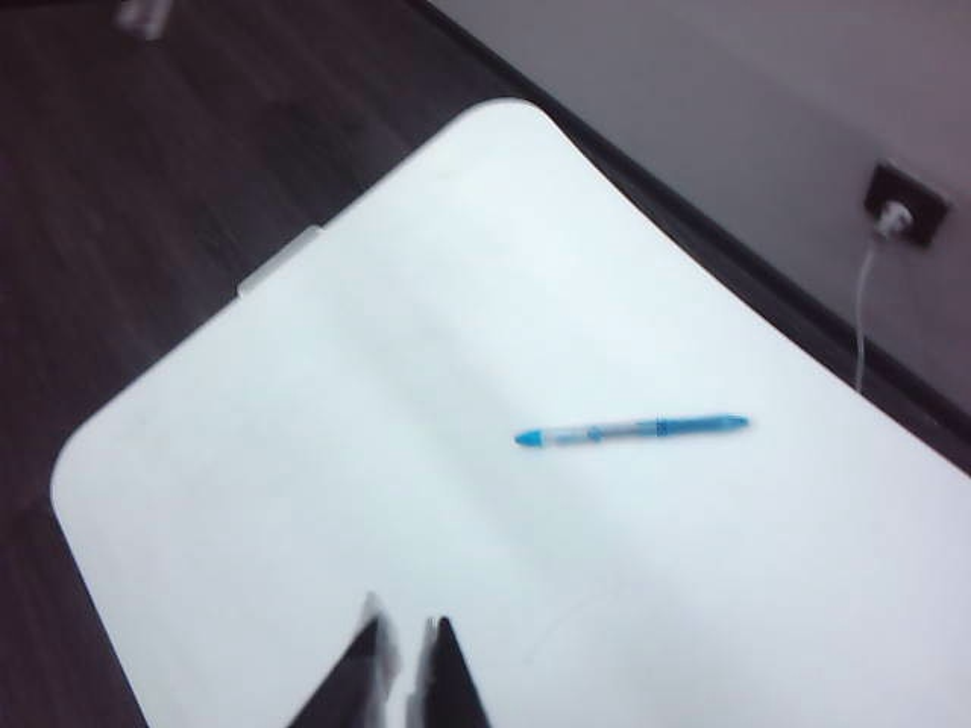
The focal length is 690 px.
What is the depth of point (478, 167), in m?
0.533
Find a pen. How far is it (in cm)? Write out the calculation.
Pixel: (716, 423)
Endpoints: (515, 440), (747, 420)
Span in pixels = sqrt((747 - 515)**2 + (440 - 420)**2) = 233 px
Physical span ~ 13.9 cm
Distance = focal length * physical span / span in pixels = 690 * 13.9 / 233 = 41.2 cm
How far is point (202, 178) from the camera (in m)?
1.575
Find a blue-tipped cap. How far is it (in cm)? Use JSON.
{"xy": [531, 439], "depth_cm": 43.0}
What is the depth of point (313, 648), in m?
0.409
